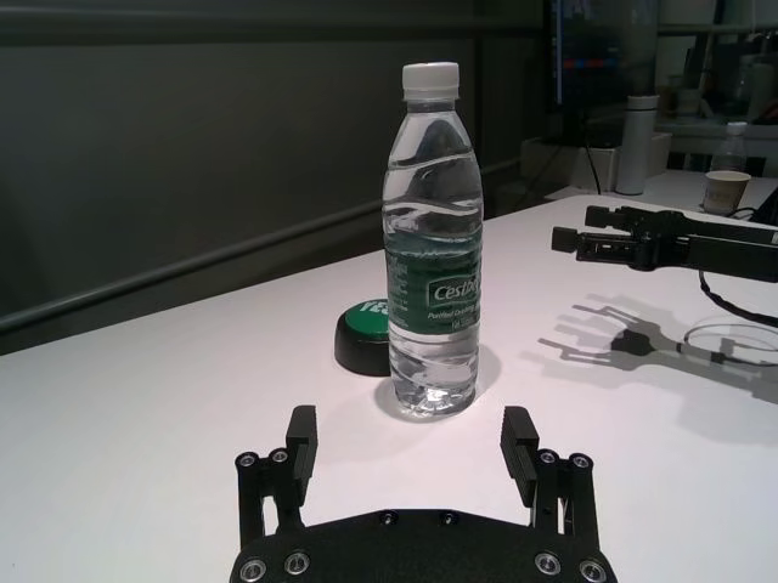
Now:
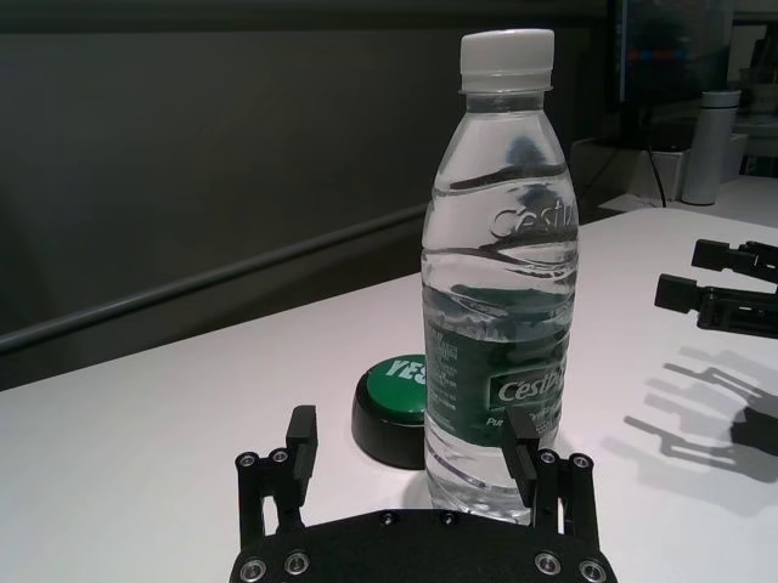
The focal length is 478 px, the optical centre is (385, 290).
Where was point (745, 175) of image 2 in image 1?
[674, 169]
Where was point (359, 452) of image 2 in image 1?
[341, 369]
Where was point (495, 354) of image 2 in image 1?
[431, 267]
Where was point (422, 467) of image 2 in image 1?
[388, 371]
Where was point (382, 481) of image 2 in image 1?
[358, 385]
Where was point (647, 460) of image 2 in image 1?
[550, 363]
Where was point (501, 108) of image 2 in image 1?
[429, 110]
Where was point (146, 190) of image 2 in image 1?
[137, 183]
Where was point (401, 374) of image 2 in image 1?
[371, 309]
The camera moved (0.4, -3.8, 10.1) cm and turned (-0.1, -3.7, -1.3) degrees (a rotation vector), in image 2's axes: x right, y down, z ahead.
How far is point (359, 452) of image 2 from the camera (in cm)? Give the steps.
In image 1: (341, 369)
Lens distortion: small
With the camera's turn undone = (341, 369) rotated by (0.1, 3.7, 1.3) degrees = (370, 367)
Parallax in y = 367 - 452 = -85 px
Pixels from centre = 367 - 290 = 77 px
Depth = (focal length * move down - pixels from centre * move ahead) / parallax = (478 * (-3.8) - 77 * 10.1) / (-85) = (-1816.4 - 777.7) / (-85) = -2594.1 / (-85) = 30.5 cm
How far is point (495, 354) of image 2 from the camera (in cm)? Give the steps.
In image 1: (431, 267)
Lens distortion: small
With the camera's turn undone = (431, 267) rotated by (0.1, 3.7, 1.3) degrees = (463, 267)
Parallax in y = 267 - 354 = -87 px
Pixels from centre = 267 - 290 = -23 px
Depth = (focal length * move down - pixels from centre * move ahead) / parallax = (478 * (-3.8) - (-23) * 10.1) / (-87) = (-1816.4 - (-232.3)) / (-87) = -1584.1 / (-87) = 18.2 cm
